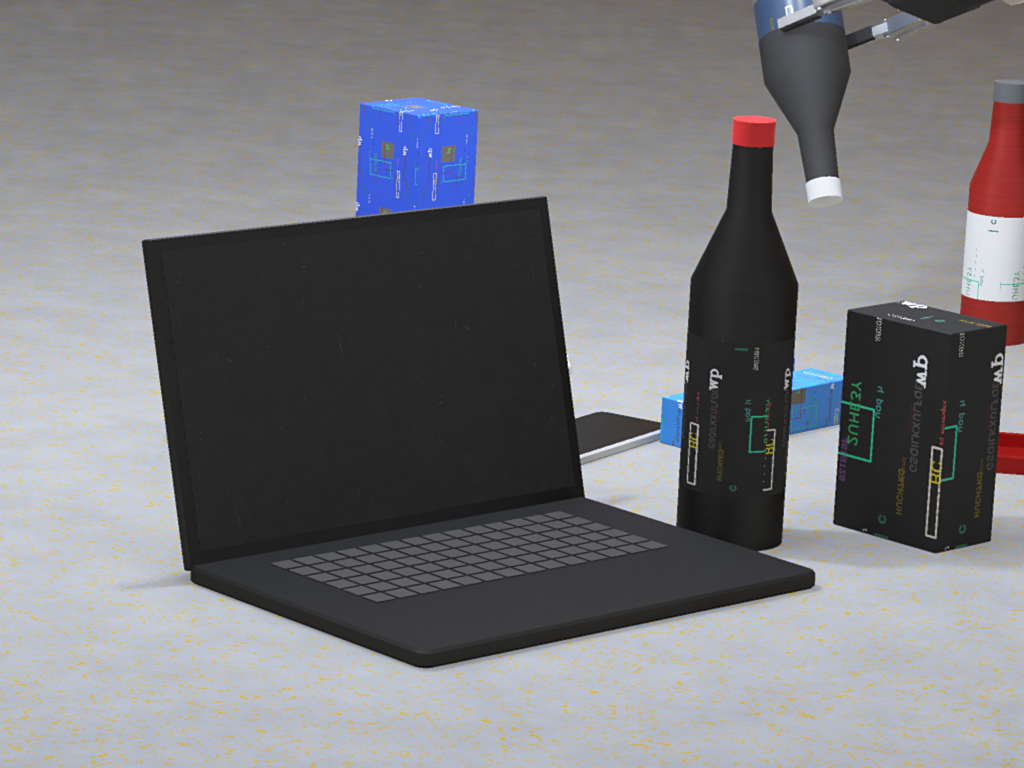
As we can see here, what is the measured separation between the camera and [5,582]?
2.67m

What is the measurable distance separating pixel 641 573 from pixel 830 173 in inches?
32.48

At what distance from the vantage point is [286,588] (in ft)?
8.69

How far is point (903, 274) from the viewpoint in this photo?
3.88m

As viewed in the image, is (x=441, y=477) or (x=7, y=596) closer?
(x=7, y=596)

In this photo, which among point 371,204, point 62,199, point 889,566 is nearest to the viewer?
point 889,566

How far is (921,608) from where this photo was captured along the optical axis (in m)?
2.72

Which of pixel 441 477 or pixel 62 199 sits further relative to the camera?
pixel 62 199

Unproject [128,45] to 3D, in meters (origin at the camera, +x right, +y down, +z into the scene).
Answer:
(-0.488, -0.430, 5.144)

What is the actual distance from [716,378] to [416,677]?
1.355 ft

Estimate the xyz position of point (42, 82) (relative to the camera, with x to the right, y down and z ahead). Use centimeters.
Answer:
(-55.8, -35.8, 480.7)

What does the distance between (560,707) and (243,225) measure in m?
1.57

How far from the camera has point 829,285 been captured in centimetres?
381.1

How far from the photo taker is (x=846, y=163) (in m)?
4.51

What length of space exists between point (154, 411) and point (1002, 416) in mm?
693

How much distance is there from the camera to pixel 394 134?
342.5cm

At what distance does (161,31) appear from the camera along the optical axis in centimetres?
528.5

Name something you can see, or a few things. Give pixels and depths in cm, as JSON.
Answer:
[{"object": "box", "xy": [919, 425], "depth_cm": 285.7}, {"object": "laptop", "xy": [405, 440], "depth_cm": 281.8}]
